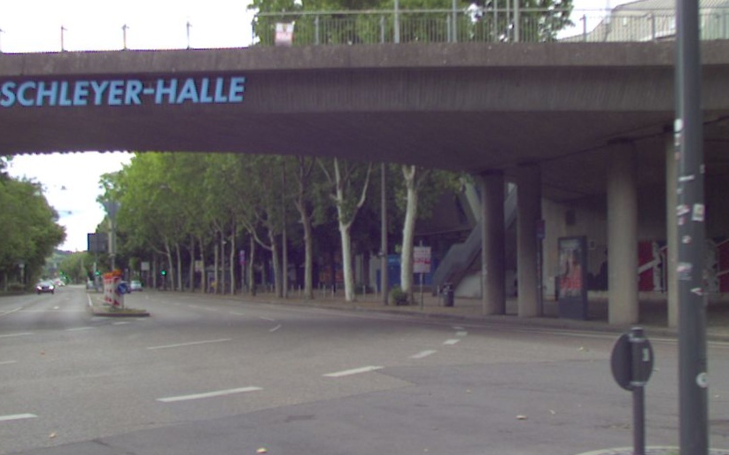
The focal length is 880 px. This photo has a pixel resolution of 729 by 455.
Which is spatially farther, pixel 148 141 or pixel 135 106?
pixel 148 141

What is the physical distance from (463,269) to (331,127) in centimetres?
3133

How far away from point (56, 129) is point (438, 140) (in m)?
11.3

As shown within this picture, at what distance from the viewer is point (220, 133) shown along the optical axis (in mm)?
25914

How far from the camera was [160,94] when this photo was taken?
21.9 m

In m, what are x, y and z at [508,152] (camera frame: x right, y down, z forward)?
(4.71, -2.39, 29.84)

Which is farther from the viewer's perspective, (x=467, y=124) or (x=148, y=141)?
(x=148, y=141)

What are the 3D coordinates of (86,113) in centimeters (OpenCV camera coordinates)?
(-720, -286, 2250)

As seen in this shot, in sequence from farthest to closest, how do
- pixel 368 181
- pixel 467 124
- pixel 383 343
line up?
1. pixel 368 181
2. pixel 467 124
3. pixel 383 343

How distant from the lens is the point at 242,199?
6372cm

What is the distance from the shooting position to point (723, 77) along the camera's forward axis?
2171 cm

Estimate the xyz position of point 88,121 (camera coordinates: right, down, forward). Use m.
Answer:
(-7.56, -2.80, 23.78)

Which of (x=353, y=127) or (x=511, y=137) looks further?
(x=511, y=137)

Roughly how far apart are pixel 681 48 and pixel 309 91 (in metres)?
16.4

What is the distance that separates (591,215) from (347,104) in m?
22.4

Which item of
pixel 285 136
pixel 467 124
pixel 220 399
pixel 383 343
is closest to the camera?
pixel 220 399

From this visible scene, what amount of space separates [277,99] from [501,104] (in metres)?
5.53

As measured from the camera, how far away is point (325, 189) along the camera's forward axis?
51167mm

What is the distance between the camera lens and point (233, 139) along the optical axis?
27036mm

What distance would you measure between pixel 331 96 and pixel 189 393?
13.4 metres

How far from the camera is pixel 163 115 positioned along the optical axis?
75.2ft

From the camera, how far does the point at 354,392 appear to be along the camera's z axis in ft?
32.2

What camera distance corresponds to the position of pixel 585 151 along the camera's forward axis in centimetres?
2958
